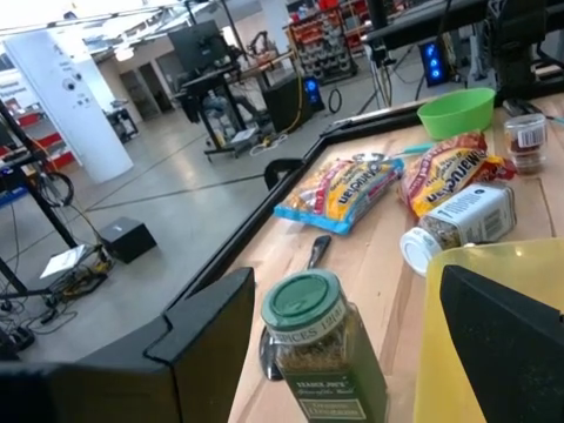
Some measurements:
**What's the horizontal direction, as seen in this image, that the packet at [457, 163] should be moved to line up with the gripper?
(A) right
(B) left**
B

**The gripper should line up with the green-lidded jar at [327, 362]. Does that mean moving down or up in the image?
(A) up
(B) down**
B

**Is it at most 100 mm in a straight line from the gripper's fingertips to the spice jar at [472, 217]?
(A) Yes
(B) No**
B

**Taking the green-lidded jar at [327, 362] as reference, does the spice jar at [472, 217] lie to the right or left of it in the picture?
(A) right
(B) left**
A

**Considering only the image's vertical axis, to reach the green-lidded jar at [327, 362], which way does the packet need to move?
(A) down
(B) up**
A

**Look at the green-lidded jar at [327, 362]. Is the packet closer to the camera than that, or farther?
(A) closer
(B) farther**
B

